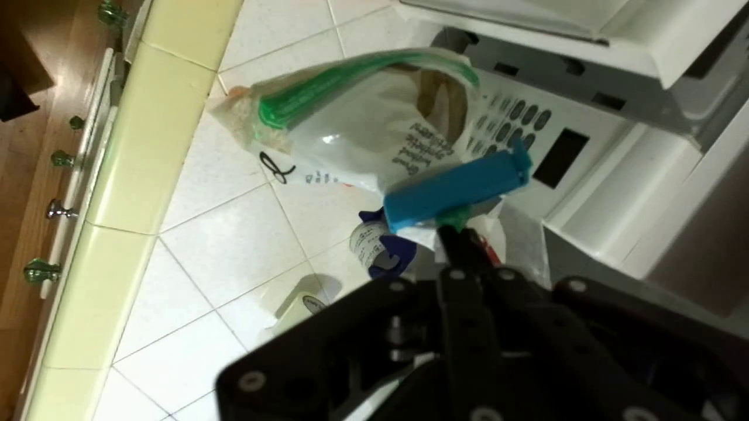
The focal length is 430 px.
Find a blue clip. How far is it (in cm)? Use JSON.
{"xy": [457, 187], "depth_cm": 15.8}
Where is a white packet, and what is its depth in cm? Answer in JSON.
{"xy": [374, 122], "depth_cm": 15.4}
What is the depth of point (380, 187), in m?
0.165
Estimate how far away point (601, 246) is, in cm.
24.5
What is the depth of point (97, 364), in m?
0.418
